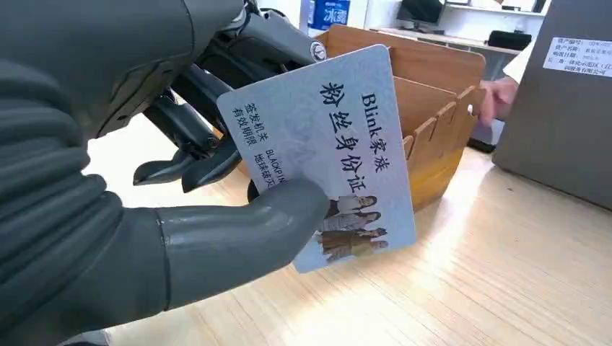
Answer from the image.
* **which farther point [400, 253] or point [111, 174]:** point [111, 174]
* **depth diff point [108, 170] - point [338, 269]:** 3.2 in
* **closer one (point [167, 189], point [411, 143]):** point [411, 143]
* **point [284, 274] distance from viewpoint:** 8.1 in
* **direct distance point [111, 174]–point [338, 269]:** 9.1 in
